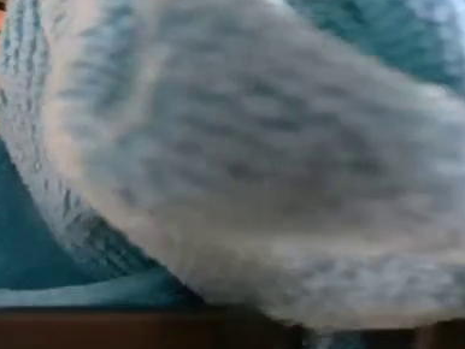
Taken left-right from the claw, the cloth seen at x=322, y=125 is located 0.6 cm left.
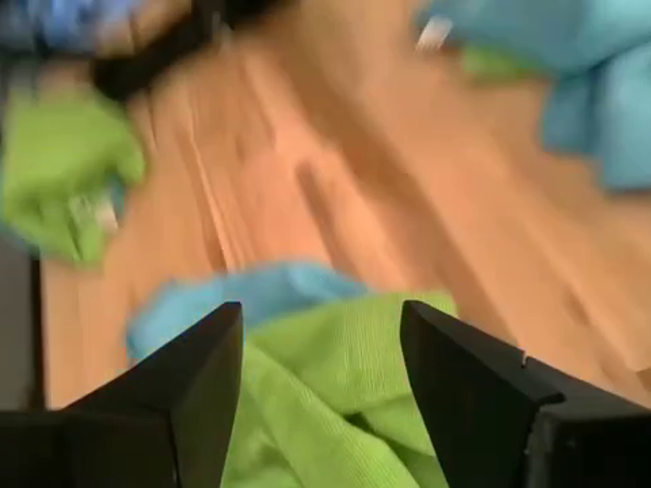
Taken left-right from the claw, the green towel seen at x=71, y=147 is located 24.0 cm left.
